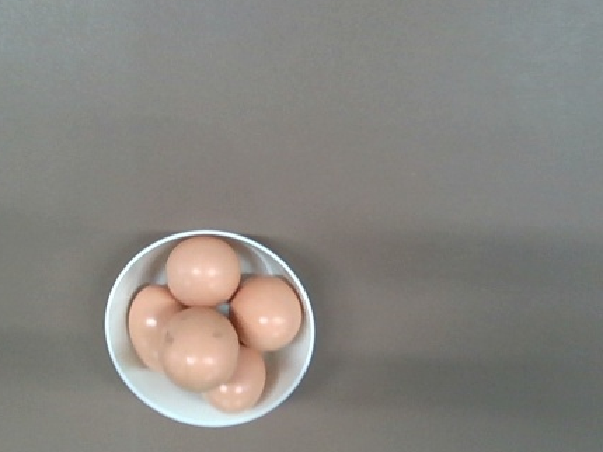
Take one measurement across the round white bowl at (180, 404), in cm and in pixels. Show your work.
Physical size ≈ 12.2 cm
Edge pixels: (105, 328), (314, 328)
Apparent size = 314 - 105 = 209 px
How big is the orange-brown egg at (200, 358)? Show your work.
Physical size ≈ 4.4 cm
Edge pixels: (200, 308), (200, 390)
Apparent size = 390 - 308 = 82 px
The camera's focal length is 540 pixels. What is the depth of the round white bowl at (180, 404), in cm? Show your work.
Distance from the camera = focal length × physical size / apparent size = 540 × 12.2 / 209 = 31.5 cm
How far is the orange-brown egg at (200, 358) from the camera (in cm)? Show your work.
Distance from the camera = focal length × physical size / apparent size = 540 × 4.4 / 82 = 29.0 cm
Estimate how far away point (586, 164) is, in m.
0.319
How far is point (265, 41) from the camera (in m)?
0.305
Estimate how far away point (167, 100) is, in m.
0.316
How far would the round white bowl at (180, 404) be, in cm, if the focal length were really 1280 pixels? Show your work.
Distance from the camera = focal length × physical size / apparent size = 1280 × 12.2 / 209 = 74.7 cm
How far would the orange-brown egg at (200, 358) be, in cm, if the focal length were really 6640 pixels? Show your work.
Distance from the camera = focal length × physical size / apparent size = 6640 × 4.4 / 82 = 356.3 cm
